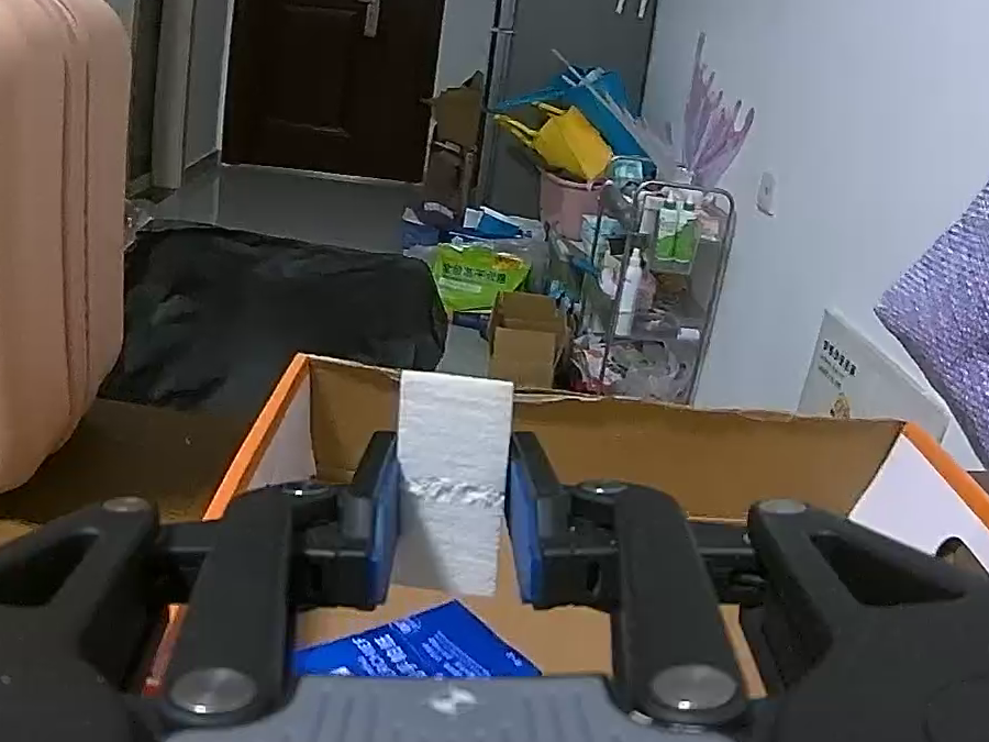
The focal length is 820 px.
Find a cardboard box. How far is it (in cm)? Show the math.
Location: (530, 331)
Opposite edges: (488, 330), (563, 349)
Apparent size = √((563 - 488)² + (349 - 330)²) = 77 px
Physical size ≈ 19.3 cm
Distance = focal length × physical size / apparent size = 820 × 19.3 / 77 = 205.5 cm
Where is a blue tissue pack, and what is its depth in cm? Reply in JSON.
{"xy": [445, 639], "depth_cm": 26.9}
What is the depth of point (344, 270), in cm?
111.7
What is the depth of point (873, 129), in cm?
127.4
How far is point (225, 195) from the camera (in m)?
3.982
